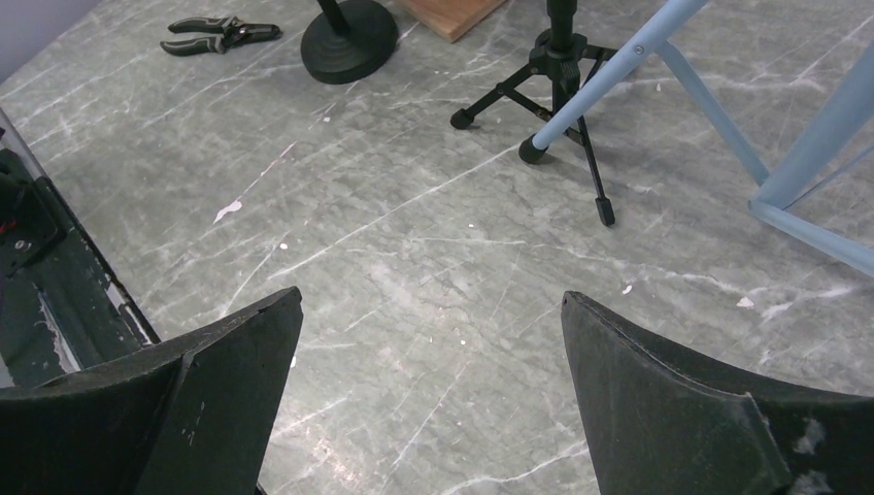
> From the tips of the fingers, how far is it to the black round-base mic stand at (350, 36) (centimetres)? Say it as you would aloud.
forty-two centimetres
> Is the tripod leg at (463, 118) on the gripper's line, within 4.3 centimetres? True or false?
false
> Where along the depth axis is the tripod leg at (463, 118), counting from the camera (centimetres)? Say it as you would aloud.
forty centimetres
